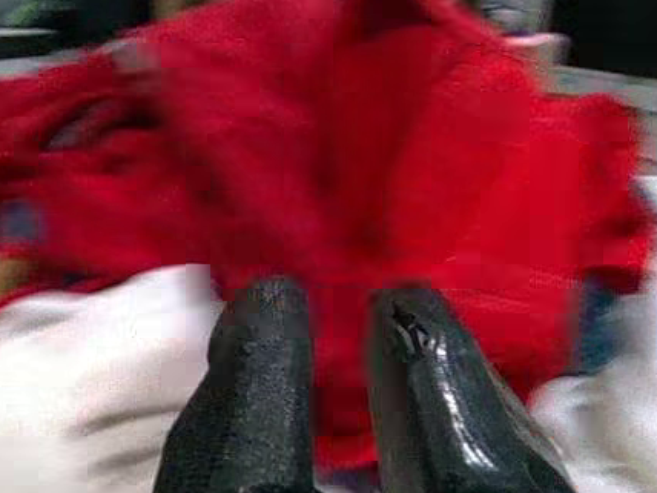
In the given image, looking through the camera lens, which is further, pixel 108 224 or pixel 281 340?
pixel 108 224

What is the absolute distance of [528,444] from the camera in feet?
0.214

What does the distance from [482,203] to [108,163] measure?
0.507 feet

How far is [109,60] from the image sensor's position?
30.1 centimetres

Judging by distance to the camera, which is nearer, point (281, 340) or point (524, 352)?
point (281, 340)

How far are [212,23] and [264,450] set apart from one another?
0.256 metres

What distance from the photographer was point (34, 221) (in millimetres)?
235

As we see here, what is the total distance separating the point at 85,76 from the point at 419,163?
17.4cm

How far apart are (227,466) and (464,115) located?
0.231 metres

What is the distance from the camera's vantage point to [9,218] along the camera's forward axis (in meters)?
0.241

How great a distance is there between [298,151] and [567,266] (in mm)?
110

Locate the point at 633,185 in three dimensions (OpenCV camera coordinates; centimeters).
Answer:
(14.4, -2.9, 30.6)

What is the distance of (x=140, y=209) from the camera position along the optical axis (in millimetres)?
232

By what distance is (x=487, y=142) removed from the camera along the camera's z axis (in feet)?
0.858

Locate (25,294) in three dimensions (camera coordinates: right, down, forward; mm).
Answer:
(-110, 17, 218)

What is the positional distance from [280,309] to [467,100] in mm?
210

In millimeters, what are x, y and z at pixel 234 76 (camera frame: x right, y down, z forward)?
(-40, -72, 261)

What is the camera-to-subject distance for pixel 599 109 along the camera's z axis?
0.329 m

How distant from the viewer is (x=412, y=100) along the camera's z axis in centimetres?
26.9

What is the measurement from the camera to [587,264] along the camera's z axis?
0.263 m
